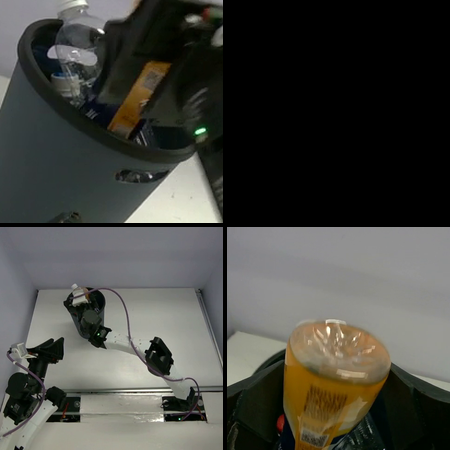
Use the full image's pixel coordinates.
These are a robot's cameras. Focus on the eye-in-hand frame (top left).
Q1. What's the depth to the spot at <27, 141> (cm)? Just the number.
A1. 36.6

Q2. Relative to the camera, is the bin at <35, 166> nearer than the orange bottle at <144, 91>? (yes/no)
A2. No

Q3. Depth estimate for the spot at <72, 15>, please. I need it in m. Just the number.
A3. 0.450

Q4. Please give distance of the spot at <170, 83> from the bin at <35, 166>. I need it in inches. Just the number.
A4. 5.9

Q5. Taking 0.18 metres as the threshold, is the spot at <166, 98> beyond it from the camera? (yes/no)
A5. Yes

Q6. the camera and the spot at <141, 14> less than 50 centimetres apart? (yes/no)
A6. Yes

